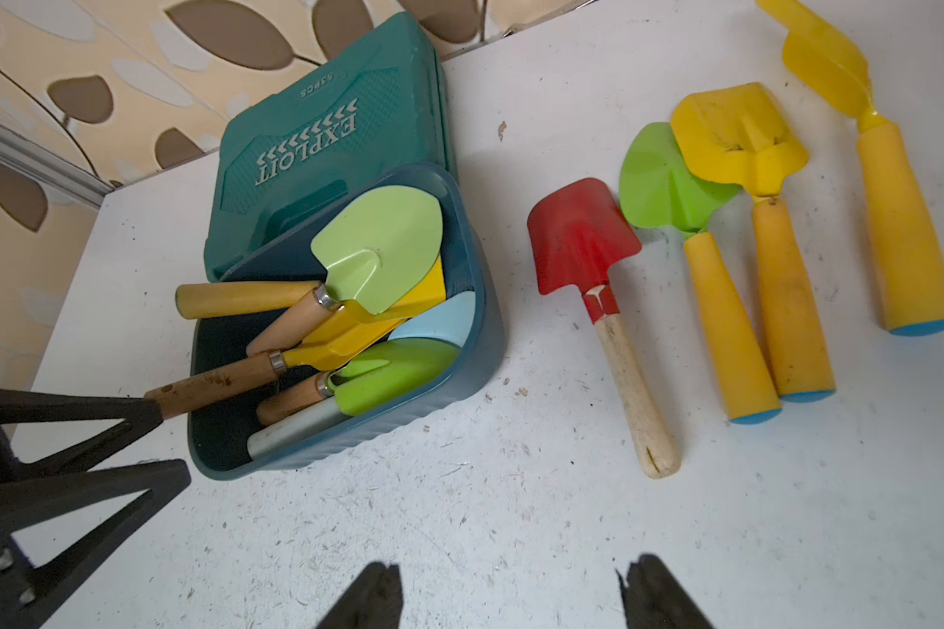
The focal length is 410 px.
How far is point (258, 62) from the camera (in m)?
0.457
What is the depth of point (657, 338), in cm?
26.0
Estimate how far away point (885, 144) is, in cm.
21.6
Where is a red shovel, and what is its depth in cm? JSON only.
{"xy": [581, 232], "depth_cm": 27.2}
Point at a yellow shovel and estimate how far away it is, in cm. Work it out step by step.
Pixel: (739, 145)
Endpoints: (718, 90), (832, 372)
Apparent size = sqrt((832 - 718)^2 + (372 - 90)^2) = 304 px
Real size: about 18.4 cm
Distance from the camera = focal length * real size / apparent size = 410 * 18.4 / 304 = 24.8 cm
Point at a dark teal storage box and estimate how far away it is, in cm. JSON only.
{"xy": [223, 425], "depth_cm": 31.3}
